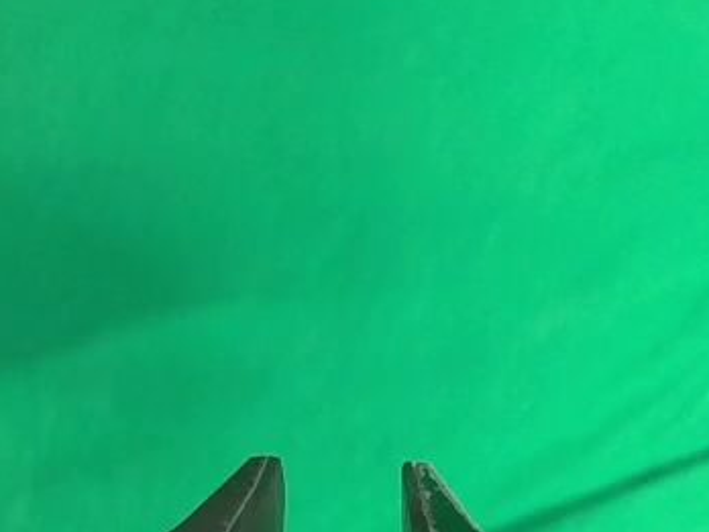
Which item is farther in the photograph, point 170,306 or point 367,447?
point 367,447

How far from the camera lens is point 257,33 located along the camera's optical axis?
16.8 cm

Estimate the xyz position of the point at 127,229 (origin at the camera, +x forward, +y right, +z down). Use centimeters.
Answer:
(17.0, -4.8, -0.7)

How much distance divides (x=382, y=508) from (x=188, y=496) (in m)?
0.062

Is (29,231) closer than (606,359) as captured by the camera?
Yes

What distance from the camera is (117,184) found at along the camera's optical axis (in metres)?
0.166

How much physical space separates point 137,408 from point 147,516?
32 mm

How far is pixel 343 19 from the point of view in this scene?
0.175 meters

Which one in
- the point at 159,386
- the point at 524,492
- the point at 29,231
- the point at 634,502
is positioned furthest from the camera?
the point at 634,502

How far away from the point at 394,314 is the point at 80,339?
79 mm

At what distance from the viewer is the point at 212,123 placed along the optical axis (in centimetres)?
17.0

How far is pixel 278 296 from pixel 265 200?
0.079 feet

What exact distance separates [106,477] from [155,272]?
0.053 m

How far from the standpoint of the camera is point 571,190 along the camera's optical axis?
0.728 ft

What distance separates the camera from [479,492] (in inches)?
9.89

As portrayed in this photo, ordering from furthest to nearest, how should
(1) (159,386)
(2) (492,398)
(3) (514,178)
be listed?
(2) (492,398)
(3) (514,178)
(1) (159,386)

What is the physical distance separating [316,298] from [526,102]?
0.238ft

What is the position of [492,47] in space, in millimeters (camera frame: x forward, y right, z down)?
(194, 33, -52)

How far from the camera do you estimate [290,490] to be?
0.707 ft

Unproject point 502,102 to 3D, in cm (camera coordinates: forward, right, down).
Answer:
(20.1, 3.7, -4.0)

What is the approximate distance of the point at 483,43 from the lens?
0.632 feet

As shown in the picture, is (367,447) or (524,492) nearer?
(367,447)

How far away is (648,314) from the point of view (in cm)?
25.7
